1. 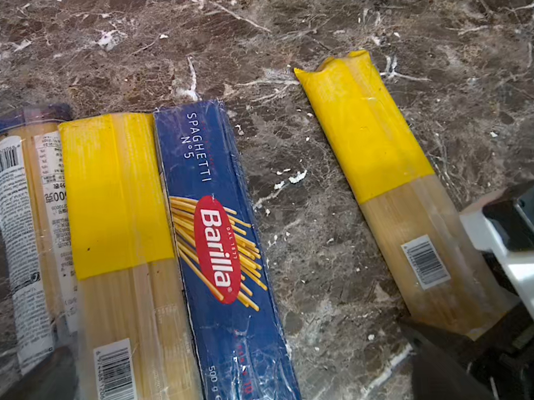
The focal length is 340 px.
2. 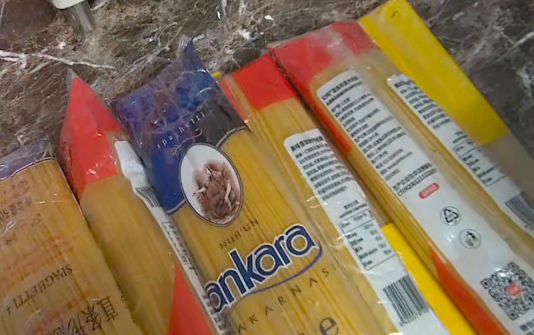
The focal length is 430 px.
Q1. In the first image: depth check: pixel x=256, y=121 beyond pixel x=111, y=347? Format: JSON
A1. {"estimate": true}

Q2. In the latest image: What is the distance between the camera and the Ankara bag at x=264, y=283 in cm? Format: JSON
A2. {"estimate_cm": 26.2}

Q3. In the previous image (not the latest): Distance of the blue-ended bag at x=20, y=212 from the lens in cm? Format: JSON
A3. {"estimate_cm": 26.5}

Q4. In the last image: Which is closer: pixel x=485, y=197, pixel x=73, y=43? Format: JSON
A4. {"estimate": "pixel x=485, y=197"}

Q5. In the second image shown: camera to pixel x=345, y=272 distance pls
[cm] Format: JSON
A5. {"estimate_cm": 27.8}

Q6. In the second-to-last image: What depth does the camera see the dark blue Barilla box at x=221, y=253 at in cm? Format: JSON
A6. {"estimate_cm": 27.8}

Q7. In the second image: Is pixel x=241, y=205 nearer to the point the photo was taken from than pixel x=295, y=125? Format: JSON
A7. {"estimate": true}

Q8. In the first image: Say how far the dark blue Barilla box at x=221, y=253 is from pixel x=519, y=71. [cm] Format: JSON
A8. {"estimate_cm": 42.9}

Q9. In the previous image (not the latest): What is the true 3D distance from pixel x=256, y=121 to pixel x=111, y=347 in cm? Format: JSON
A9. {"estimate_cm": 23.6}

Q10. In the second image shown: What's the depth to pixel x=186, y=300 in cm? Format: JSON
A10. {"estimate_cm": 25.7}

